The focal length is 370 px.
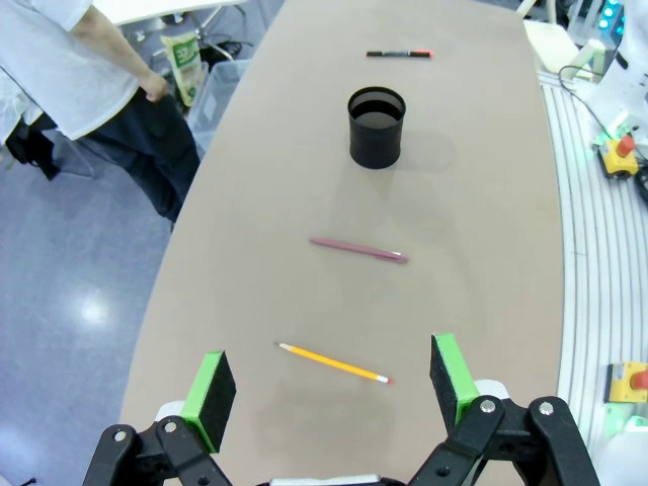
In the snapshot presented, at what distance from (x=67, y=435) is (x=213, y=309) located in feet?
5.207

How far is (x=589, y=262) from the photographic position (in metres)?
0.603

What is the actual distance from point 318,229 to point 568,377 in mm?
514

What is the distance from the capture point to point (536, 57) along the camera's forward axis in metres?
0.868

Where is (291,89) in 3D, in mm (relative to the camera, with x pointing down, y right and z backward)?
(-303, -67, -643)

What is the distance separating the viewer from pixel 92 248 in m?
1.666

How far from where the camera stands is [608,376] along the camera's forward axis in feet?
1.696

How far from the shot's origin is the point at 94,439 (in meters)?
1.298

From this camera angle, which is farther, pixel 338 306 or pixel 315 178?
pixel 315 178

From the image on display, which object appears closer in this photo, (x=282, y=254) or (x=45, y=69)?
(x=282, y=254)

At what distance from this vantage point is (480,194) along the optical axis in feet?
1.737

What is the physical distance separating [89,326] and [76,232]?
57.1cm

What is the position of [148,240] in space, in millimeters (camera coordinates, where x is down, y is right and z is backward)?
(-52, -868, -1648)

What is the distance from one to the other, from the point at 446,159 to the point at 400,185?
0.307 ft

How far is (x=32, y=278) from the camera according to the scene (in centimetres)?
164.2

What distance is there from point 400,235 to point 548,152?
0.322 m

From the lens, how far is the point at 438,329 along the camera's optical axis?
464 mm

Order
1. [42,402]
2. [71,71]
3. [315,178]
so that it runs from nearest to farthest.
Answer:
[315,178], [71,71], [42,402]

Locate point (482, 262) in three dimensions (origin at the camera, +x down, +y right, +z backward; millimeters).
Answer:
(16, 221, -491)

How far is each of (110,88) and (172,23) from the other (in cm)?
188.0

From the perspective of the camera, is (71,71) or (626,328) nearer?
(626,328)

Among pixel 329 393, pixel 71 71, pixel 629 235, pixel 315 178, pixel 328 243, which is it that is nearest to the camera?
pixel 329 393

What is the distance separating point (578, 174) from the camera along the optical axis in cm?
67.3
